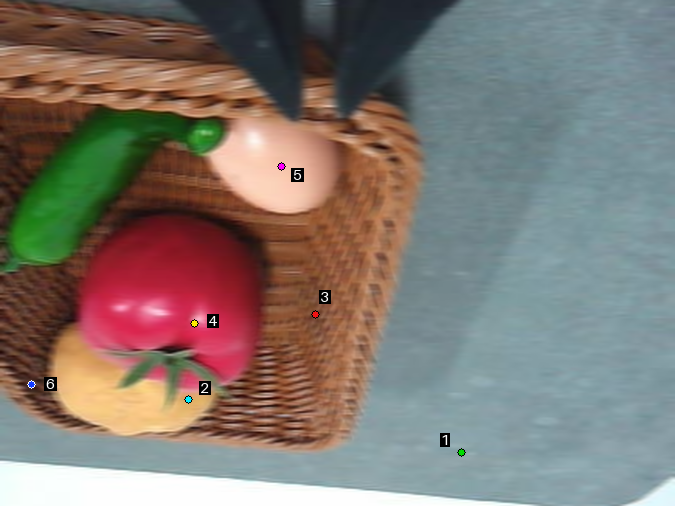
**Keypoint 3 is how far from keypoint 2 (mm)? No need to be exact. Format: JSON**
{"value_mm": 87}

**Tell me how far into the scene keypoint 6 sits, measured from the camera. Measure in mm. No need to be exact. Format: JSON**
{"value_mm": 392}

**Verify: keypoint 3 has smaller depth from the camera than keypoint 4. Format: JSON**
{"value": false}

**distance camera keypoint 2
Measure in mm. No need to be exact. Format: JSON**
{"value_mm": 382}

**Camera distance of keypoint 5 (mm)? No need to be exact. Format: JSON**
{"value_mm": 242}

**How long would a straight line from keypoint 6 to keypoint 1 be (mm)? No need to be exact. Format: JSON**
{"value_mm": 355}

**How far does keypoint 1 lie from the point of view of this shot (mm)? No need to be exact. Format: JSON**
{"value_mm": 594}

